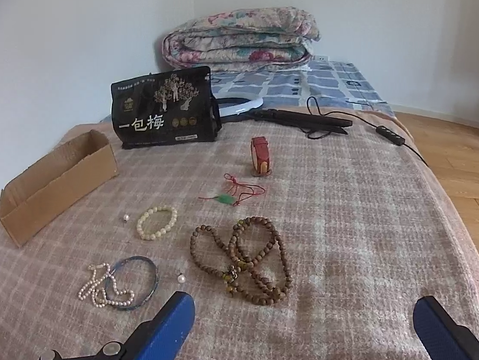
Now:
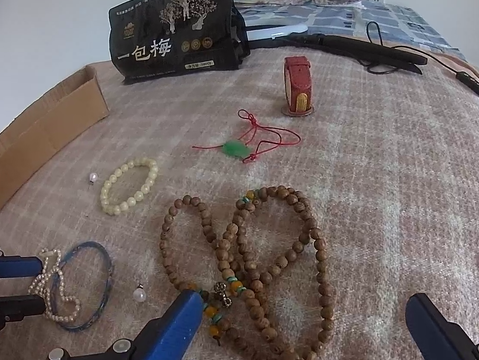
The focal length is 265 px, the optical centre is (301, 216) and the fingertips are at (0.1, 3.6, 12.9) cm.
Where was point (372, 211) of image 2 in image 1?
[308, 225]
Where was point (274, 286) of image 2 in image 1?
[259, 265]
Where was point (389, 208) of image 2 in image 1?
[318, 223]
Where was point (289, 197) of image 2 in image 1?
[262, 221]
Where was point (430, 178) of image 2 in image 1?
[344, 204]
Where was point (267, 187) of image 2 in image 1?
[249, 217]
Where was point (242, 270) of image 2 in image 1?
[241, 259]
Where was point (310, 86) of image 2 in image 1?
[269, 157]
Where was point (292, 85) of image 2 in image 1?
[257, 157]
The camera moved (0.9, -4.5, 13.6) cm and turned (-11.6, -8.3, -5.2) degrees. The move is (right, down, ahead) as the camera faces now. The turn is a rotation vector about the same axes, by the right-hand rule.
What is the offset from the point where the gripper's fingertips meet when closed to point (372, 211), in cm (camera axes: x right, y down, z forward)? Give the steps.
In image 1: (308, 225)
Lens distortion: small
With the camera's turn undone = (308, 225) rotated by (11.6, 8.3, 5.2) degrees = (349, 173)
Parallax in y = 173 - 211 = -38 px
Pixels from centre = 173 - 216 = -43 px
Depth = (focal length * move down - pixels from centre * move ahead) / parallax = (265 * (-4.5) - (-43) * 13.6) / (-38) = (-1192.5 - (-584.8)) / (-38) = -607.7 / (-38) = 16.0 cm
Right of the camera = (x - centre x) * depth / focal length = (372 - 301) * 16.0 / 265 = 4.3 cm
Down from the camera = (y - centre y) * depth / focal length = (211 - 216) * 16.0 / 265 = -0.3 cm
From the fingertips = (right, down, depth) - fingertips = (4.3, -0.3, 16.0) - (0.1, 3.6, 12.9) = (4.2, -3.9, 3.1) cm
Between the fingers? no
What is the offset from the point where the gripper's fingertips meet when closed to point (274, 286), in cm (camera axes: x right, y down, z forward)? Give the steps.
In image 1: (259, 265)
Lens distortion: small
With the camera's turn undone = (259, 265) rotated by (11.6, 8.3, 5.2) degrees = (296, 208)
Parallax in y = 208 - 286 = -78 px
Pixels from centre = 208 - 216 = -8 px
Depth = (focal length * move down - pixels from centre * move ahead) / parallax = (265 * (-4.5) - (-8) * 13.6) / (-78) = (-1192.5 - (-108.8)) / (-78) = -1083.7 / (-78) = 13.9 cm
Right of the camera = (x - centre x) * depth / focal length = (274 - 301) * 13.9 / 265 = -1.4 cm
Down from the camera = (y - centre y) * depth / focal length = (286 - 216) * 13.9 / 265 = 3.7 cm
From the fingertips = (right, down, depth) - fingertips = (-1.4, 3.7, 13.9) - (0.1, 3.6, 12.9) = (-1.5, 0.1, 1.0) cm
Between the fingers? maybe
